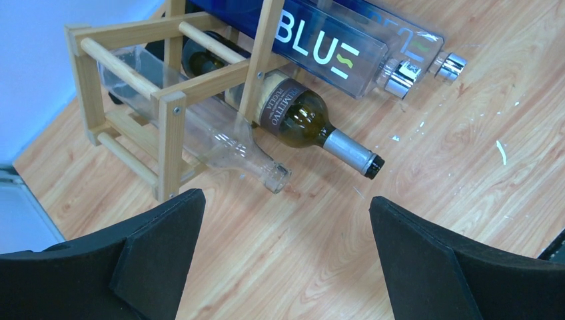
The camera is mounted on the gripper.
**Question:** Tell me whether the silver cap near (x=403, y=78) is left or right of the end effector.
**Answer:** Right.

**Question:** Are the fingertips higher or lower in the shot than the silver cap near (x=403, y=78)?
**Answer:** Lower.

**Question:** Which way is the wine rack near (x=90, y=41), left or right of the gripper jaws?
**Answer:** Left.

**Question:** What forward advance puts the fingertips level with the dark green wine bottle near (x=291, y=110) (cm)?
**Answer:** 17.6 cm.

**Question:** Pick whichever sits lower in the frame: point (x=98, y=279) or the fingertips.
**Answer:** Point (x=98, y=279).

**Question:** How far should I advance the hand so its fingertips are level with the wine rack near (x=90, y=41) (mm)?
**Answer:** 149 mm.

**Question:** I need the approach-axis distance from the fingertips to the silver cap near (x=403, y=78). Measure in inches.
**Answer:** 6.0 in.

